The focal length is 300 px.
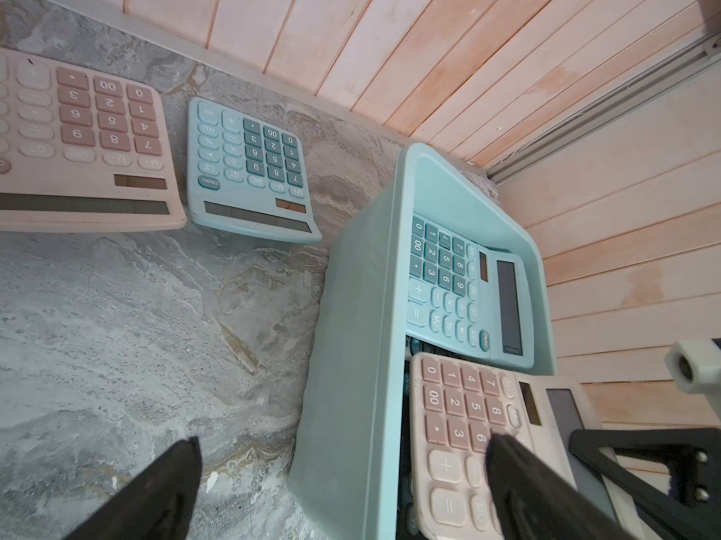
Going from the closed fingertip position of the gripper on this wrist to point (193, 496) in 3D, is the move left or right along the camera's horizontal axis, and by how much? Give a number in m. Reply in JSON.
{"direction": "left", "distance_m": 0.045}

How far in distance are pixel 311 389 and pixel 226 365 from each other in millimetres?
75

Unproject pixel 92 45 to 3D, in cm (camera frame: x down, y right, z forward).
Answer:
(-17.9, -22.9, 24.8)

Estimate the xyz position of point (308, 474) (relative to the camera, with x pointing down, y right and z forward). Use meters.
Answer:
(0.143, -0.040, 0.221)

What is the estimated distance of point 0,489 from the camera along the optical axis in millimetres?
155

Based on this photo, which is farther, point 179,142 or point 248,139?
point 248,139

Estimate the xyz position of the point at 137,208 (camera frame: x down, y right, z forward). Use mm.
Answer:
(-41, -160, 209)

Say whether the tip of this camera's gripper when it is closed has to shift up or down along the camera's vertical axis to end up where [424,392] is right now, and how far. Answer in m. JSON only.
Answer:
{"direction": "down", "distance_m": 0.027}

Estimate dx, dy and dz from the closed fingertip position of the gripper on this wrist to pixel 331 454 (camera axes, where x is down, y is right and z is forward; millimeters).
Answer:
(64, -15, 107)

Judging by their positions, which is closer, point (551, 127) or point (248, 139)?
point (248, 139)

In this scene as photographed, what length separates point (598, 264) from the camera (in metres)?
0.59

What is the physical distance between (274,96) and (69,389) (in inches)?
12.83

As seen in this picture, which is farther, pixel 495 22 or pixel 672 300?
pixel 672 300

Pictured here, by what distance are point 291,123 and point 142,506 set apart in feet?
1.21

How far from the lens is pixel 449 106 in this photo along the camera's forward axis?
20.04 inches

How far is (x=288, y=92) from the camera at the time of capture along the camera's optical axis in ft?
1.28

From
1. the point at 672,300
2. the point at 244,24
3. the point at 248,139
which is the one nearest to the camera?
the point at 248,139

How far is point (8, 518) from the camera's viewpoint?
0.505 ft

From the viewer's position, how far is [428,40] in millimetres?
397

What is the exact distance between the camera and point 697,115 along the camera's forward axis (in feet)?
1.65

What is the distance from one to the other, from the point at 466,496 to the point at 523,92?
0.56m

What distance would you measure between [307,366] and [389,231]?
15.1cm

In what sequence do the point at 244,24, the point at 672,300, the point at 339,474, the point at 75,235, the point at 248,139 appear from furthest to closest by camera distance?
the point at 672,300 → the point at 244,24 → the point at 248,139 → the point at 75,235 → the point at 339,474

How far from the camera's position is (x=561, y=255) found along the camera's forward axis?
635 mm

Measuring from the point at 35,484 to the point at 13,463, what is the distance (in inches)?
0.66

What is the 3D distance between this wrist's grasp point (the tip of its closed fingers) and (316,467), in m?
0.14

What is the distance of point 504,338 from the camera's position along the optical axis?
0.952ft
